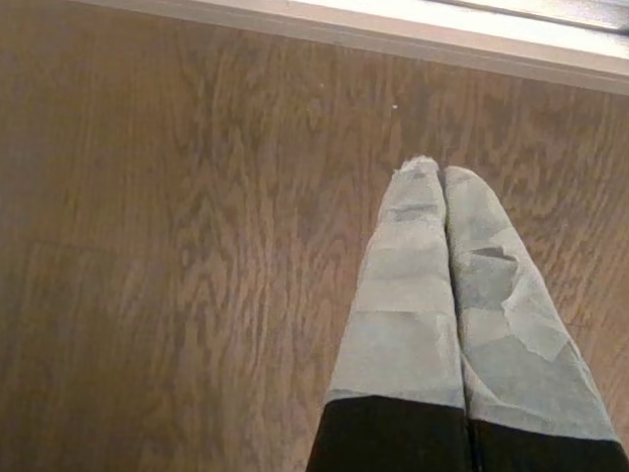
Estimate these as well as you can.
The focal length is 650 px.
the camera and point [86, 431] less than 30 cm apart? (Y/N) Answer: N
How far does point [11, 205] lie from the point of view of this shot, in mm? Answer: Looks like 633 mm.
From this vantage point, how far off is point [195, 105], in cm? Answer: It's 62.3 cm away.
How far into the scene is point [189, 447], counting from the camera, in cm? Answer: Roughly 62.7 cm.
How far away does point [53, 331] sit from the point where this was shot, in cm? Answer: It's roughly 63.2 cm from the lens.
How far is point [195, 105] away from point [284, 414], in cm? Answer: Around 30.5 cm.
